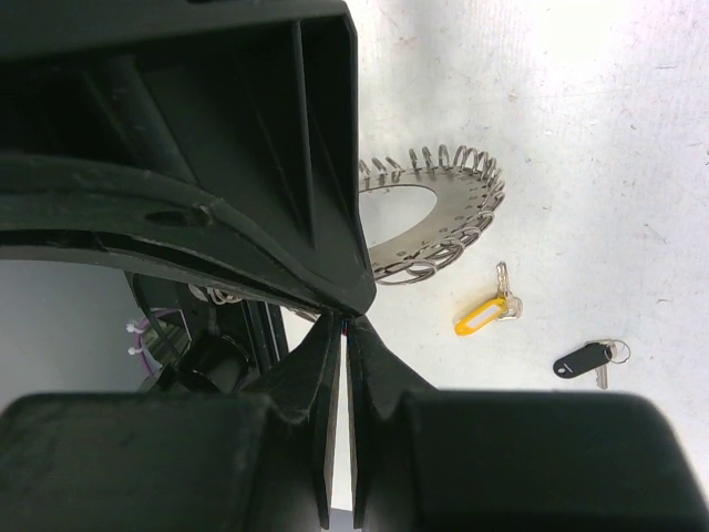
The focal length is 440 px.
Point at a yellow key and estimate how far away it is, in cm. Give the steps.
Location: (485, 313)
Edge pixels: (457, 332), (505, 300)
Apparent size = sqrt((505 - 457)^2 + (332 - 300)^2) = 58 px
Real size ≈ 4.7 cm
Distance from the camera = focal length * real size / apparent size = 440 * 4.7 / 58 = 35.7 cm
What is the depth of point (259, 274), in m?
0.094
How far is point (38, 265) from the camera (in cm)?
45.9
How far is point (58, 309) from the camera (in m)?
0.488
